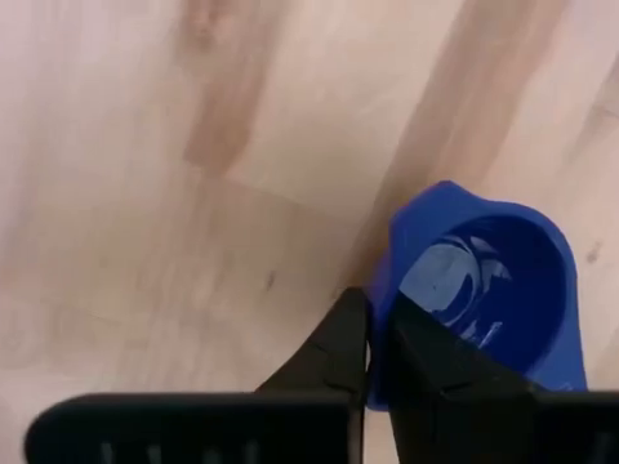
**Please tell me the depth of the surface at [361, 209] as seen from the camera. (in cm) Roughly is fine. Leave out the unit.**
10

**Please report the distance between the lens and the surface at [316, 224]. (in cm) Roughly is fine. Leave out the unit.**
9

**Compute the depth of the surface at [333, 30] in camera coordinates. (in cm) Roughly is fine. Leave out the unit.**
9

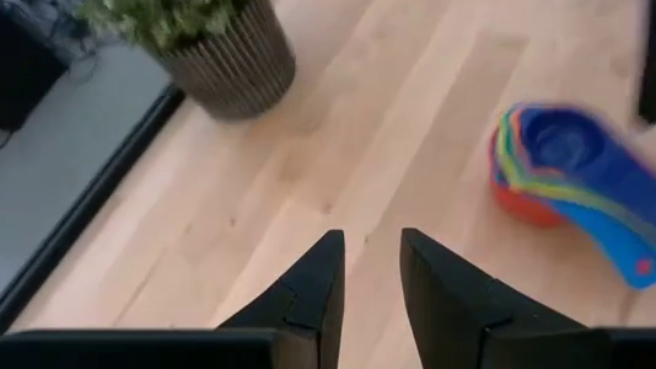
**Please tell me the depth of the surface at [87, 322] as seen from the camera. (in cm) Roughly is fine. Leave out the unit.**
38

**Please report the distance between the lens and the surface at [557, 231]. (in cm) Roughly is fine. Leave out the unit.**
30

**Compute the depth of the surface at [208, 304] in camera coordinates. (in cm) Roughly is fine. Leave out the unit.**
36

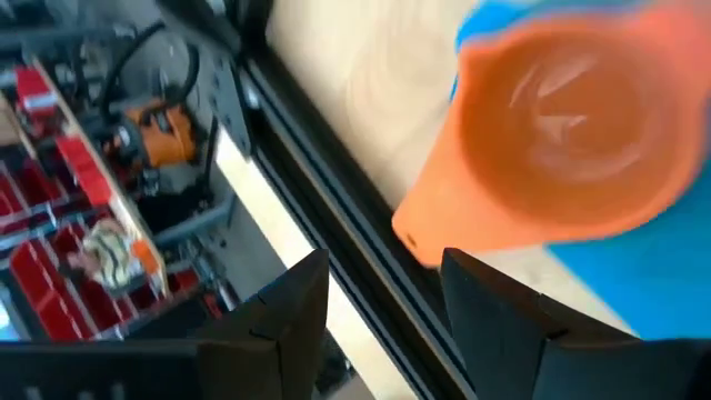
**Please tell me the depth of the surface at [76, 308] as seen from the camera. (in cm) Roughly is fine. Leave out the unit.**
305

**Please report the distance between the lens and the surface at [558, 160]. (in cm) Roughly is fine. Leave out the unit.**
12

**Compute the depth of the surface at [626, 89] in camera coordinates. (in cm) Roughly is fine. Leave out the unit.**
10

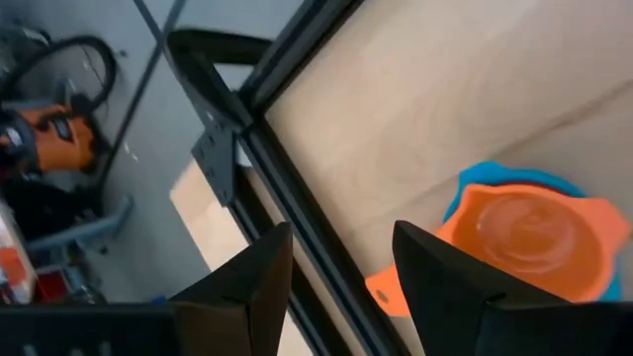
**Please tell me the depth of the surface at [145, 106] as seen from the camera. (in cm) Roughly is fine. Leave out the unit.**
180

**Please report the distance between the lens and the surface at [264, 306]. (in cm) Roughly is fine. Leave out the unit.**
7

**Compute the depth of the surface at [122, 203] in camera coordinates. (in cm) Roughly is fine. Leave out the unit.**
236

